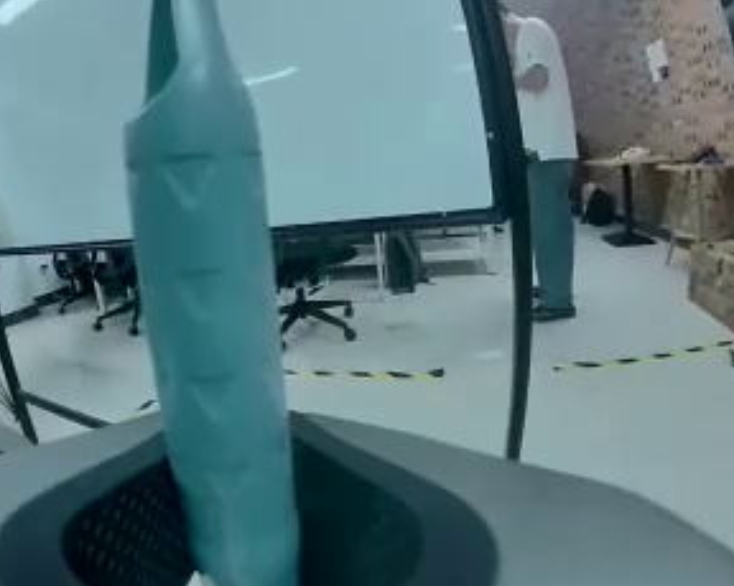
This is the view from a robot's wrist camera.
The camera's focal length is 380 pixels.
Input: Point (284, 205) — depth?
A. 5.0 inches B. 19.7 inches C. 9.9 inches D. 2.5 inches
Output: B
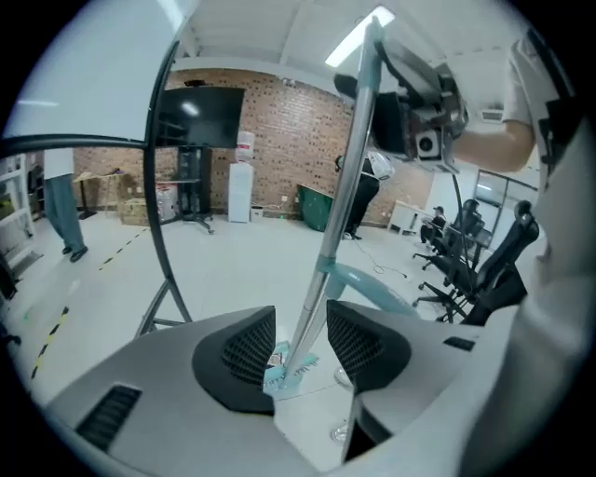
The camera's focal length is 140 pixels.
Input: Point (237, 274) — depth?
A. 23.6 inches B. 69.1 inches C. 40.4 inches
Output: C
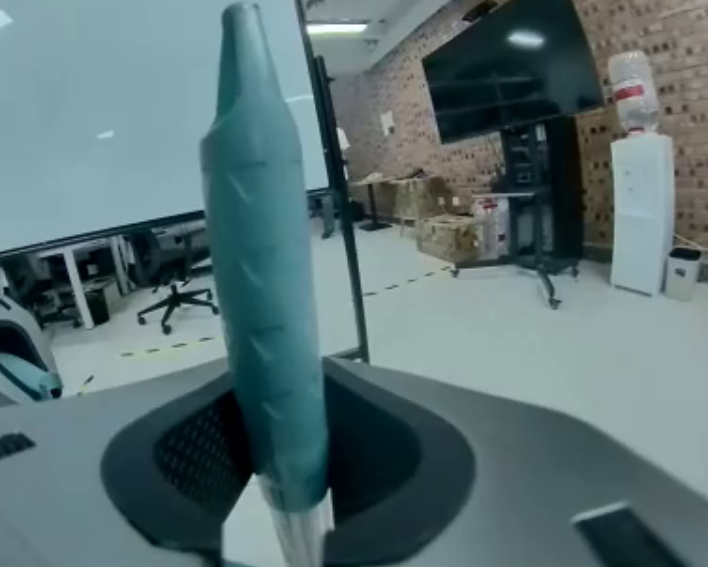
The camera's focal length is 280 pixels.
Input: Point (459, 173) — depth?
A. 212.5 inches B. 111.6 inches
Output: B
